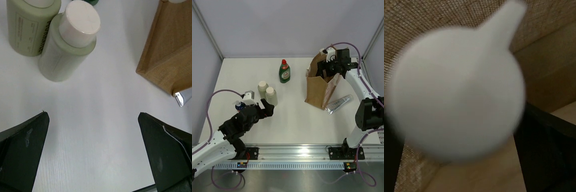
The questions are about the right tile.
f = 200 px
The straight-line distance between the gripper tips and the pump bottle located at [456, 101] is 4.5 centimeters.
